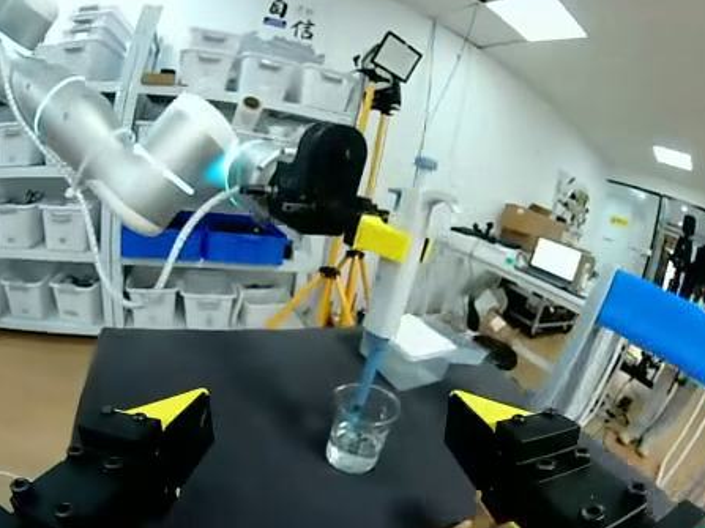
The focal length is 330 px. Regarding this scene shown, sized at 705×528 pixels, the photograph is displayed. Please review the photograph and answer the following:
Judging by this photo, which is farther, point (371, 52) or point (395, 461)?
point (371, 52)

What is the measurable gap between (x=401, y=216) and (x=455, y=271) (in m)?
2.89

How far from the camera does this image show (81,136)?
0.27 meters

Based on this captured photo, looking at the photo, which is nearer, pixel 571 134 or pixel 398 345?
pixel 398 345

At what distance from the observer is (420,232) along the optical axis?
0.24 meters

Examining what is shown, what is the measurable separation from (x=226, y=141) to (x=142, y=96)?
1.58m

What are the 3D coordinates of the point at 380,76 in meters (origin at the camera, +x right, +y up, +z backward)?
(0.158, 0.964, -1.516)

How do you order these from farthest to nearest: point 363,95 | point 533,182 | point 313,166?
point 533,182
point 363,95
point 313,166

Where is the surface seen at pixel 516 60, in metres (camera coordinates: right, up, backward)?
(1.633, 1.997, -2.528)

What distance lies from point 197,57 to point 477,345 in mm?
1698

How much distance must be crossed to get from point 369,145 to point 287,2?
4.039 feet

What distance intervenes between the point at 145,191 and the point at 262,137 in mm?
1270

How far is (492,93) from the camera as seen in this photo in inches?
108.37

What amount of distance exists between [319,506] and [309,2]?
2597 millimetres

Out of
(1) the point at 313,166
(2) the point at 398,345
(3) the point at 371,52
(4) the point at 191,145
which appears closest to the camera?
(1) the point at 313,166

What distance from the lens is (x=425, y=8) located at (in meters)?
2.08

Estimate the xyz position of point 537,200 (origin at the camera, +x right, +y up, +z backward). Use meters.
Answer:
(2.197, 0.763, -3.478)

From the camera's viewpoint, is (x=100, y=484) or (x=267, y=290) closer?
(x=100, y=484)

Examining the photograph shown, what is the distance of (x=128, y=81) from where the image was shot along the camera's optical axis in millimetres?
1111

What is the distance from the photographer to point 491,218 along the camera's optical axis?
317.1cm

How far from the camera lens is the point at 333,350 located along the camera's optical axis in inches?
21.66

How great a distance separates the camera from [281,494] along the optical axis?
0.841ft

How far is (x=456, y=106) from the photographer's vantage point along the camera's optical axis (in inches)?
102.60
